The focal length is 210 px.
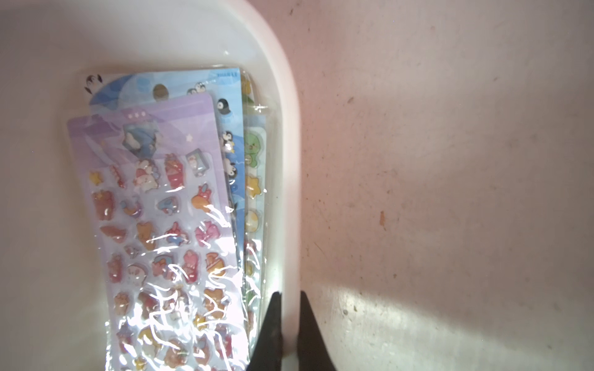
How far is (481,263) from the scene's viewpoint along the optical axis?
0.096m

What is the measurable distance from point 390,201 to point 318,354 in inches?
2.97

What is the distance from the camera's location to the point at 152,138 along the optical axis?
0.117m

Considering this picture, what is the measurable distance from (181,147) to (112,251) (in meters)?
0.080

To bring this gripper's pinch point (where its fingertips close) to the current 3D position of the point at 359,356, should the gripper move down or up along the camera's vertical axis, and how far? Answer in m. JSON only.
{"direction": "down", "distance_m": 0.041}

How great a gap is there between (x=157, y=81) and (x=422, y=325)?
0.603ft

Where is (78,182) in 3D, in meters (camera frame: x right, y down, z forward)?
(-0.128, -0.001, 0.127)

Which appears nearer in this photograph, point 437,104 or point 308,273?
point 437,104

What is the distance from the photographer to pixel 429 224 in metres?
0.103

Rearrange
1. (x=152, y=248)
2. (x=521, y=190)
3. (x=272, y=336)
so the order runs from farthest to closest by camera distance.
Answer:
(x=152, y=248), (x=521, y=190), (x=272, y=336)

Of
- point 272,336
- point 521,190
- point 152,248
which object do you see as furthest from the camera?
point 152,248

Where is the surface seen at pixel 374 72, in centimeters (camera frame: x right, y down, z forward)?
(4.4, -5.4, 10.8)

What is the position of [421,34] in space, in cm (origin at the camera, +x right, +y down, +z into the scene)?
(6.4, -6.7, 10.0)

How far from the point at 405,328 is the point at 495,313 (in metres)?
0.039

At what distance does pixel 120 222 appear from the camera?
12.7 centimetres

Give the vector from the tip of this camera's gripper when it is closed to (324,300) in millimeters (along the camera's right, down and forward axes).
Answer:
(21, 14, 30)

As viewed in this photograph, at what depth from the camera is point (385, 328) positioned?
0.370ft

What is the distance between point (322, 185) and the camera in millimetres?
121

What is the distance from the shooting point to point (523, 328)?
91mm

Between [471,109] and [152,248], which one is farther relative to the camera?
[152,248]

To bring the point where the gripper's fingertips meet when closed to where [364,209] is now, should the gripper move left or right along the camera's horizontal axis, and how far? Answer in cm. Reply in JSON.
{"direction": "right", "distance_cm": 4.0}

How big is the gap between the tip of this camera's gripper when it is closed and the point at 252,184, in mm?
60

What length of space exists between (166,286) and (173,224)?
38 mm

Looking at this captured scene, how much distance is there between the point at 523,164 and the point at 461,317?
70 millimetres

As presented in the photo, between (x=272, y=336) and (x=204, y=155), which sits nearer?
(x=272, y=336)

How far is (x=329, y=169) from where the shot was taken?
4.67 inches

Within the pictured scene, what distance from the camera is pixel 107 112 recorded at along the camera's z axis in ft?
0.388
